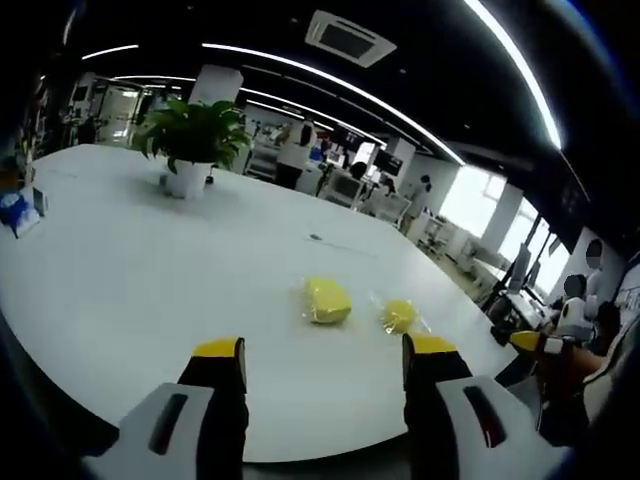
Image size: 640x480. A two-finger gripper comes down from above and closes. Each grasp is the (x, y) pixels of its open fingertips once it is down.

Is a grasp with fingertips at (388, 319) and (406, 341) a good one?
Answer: No

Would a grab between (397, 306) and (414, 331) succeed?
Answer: Yes

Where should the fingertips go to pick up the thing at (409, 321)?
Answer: [[381, 306], [399, 332]]

